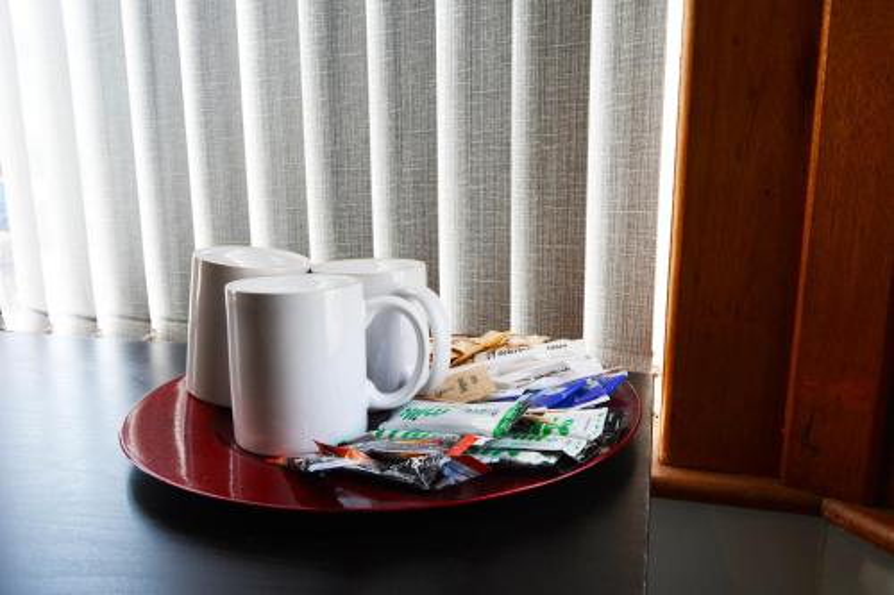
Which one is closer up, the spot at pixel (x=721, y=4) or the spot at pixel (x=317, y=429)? the spot at pixel (x=317, y=429)
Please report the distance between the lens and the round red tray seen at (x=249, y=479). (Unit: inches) 25.5 inches
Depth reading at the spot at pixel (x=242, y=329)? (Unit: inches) 26.1 inches
